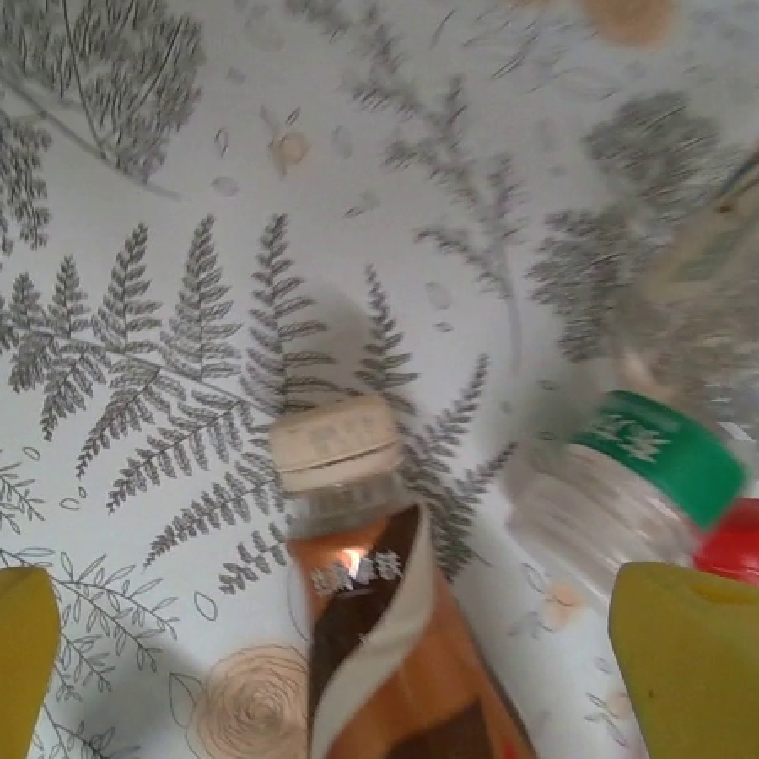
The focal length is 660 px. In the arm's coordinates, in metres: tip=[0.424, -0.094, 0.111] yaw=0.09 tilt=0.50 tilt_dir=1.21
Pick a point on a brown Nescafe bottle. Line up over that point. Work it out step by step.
Brown Nescafe bottle: pixel (403, 687)
Going straight down, the gripper lands at: (255, 478)
Gap right in the image ≈ 0.027 m
Gap up in the image ≈ -0.040 m
Image right, in the arm's axes = (cos(yaw), sin(yaw)) = (cos(0.09), sin(0.09)) = (0.996, 0.090)
Image up, in the arm's axes = (-sin(yaw), cos(yaw)) = (-0.090, 0.996)
Move = gap right * image right + gap up * image up = 0.027 * (0.996, 0.090) + (-0.040) * (-0.090, 0.996) = (0.030, -0.037) m
New position = tip + move = (0.424, -0.094) + (0.030, -0.037) = (0.454, -0.131) m
Distance to move = sqrt(0.030^2 + (-0.037)^2) = 0.048 m
Lined up before the move (within 0.02 m)? 0.048 >= 0.02, so no
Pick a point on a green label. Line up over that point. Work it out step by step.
Green label: pixel (658, 442)
Going straight down, the gripper lands at: (255, 478)
Gap right in the image ≈ 0.092 m
Gap up in the image ≈ 0.012 m
Image right, in the arm's axes = (cos(yaw), sin(yaw)) = (cos(0.09), sin(0.09)) = (0.996, 0.090)
Image up, in the arm's axes = (-sin(yaw), cos(yaw)) = (-0.090, 0.996)
Move = gap right * image right + gap up * image up = 0.092 * (0.996, 0.090) + 0.012 * (-0.090, 0.996) = (0.091, 0.020) m
New position = tip + move = (0.424, -0.094) + (0.091, 0.020) = (0.515, -0.074) m
Distance to move = sqrt(0.091^2 + 0.020^2) = 0.093 m
Lined up before the move (within 0.02 m)? 0.093 >= 0.02, so no
